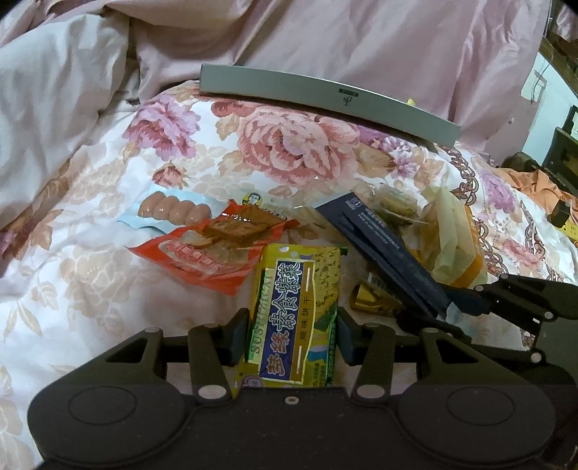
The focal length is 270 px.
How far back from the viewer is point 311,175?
306 mm

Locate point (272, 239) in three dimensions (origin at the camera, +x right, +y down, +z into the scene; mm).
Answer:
(-15, -7, 208)

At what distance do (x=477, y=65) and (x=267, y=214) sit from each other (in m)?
0.757

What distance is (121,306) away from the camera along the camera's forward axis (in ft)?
0.474

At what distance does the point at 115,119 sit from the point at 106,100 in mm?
36

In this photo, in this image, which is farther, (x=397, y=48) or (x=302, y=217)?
(x=397, y=48)

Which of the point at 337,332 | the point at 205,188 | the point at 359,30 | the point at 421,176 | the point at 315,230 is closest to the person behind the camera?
the point at 337,332

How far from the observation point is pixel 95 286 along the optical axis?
5.78 inches

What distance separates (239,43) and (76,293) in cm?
49.0

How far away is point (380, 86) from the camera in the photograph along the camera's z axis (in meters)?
0.534

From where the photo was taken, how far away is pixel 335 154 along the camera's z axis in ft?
1.017

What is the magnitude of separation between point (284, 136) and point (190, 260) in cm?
19.9

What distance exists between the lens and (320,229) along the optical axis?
23.7 cm

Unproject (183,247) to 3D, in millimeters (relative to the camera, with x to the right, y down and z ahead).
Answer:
(-73, -1, 173)

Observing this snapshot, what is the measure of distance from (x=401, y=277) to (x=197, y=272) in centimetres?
14.3

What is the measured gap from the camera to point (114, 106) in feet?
0.995

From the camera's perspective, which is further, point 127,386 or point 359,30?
point 359,30

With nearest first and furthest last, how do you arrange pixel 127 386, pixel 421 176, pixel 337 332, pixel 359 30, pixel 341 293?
1. pixel 127 386
2. pixel 337 332
3. pixel 341 293
4. pixel 421 176
5. pixel 359 30

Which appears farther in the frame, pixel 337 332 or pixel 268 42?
pixel 268 42

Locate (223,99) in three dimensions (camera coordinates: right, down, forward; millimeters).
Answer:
(-84, -182, 285)

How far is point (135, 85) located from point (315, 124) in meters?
0.308

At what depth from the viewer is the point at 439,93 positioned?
1.830 ft

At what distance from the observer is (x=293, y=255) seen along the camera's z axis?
0.157 metres
